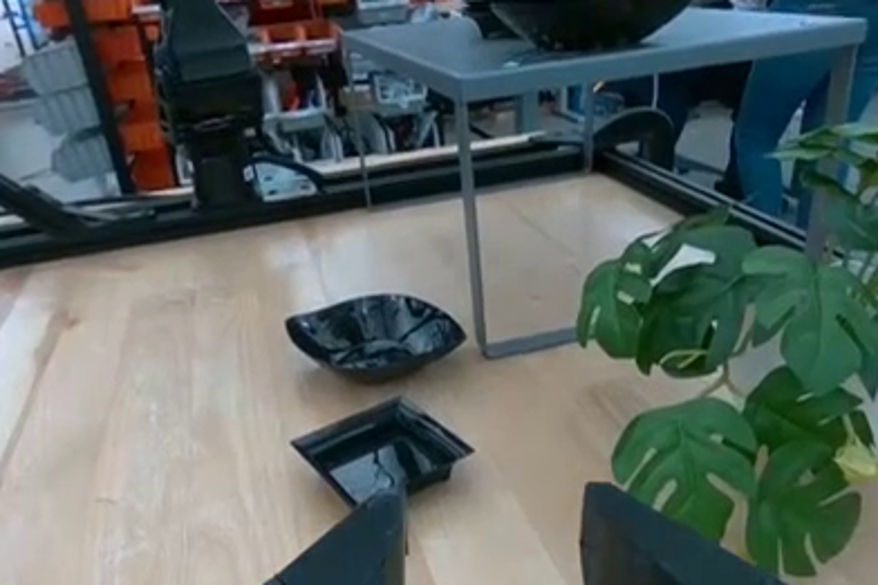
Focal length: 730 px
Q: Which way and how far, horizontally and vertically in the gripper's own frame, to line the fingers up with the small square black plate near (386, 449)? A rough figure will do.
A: 3 cm to the left, then 9 cm down
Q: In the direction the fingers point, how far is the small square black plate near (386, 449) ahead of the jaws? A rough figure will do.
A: 21 cm
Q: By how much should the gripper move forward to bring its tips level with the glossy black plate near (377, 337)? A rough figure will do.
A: 31 cm
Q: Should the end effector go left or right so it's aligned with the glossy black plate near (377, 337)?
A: Left
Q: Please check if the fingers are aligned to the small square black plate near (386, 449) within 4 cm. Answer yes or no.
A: No
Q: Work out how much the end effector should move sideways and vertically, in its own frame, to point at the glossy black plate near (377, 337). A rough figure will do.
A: 3 cm to the left, then 6 cm down
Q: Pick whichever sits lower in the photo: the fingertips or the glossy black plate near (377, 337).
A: The fingertips
